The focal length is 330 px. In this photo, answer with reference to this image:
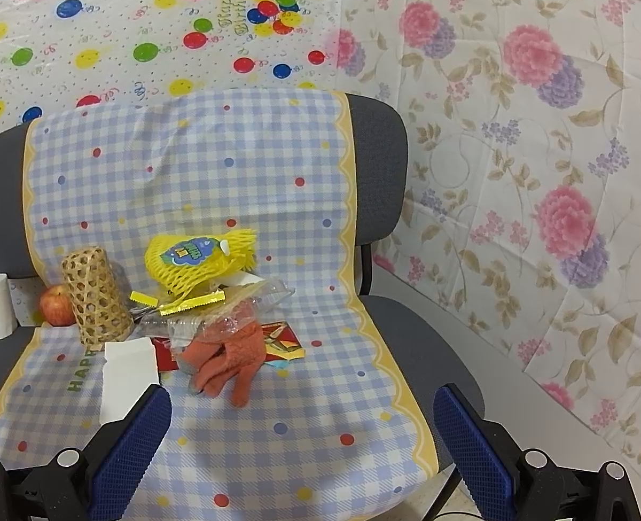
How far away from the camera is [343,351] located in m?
0.44

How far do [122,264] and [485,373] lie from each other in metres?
0.70

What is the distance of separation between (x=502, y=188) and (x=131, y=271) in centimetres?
63.0

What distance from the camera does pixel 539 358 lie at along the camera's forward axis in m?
0.47

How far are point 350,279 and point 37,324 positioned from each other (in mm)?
744

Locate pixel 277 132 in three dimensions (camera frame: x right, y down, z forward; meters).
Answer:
(-0.067, -0.208, 0.502)

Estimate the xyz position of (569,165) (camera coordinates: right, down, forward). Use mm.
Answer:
(376, -154, 378)

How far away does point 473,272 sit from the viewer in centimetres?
57.4

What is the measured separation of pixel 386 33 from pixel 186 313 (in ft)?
2.27

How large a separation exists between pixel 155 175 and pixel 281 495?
457mm

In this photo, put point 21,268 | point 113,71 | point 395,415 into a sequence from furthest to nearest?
point 113,71
point 21,268
point 395,415

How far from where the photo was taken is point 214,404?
0.33 metres

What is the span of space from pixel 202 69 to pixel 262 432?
2.237 ft

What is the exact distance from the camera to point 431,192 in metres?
0.62

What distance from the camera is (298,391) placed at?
37.0 centimetres

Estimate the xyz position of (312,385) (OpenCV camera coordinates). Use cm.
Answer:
(-0.9, 15.2, 38.2)

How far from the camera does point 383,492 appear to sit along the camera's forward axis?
0.27m

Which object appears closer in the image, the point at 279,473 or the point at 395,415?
the point at 279,473

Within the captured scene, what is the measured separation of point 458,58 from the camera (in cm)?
48.7

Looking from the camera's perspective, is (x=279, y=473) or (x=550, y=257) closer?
(x=279, y=473)

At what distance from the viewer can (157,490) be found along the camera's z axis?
235 millimetres

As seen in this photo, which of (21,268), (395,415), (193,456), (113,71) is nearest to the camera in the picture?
(193,456)

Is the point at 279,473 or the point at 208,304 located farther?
the point at 208,304
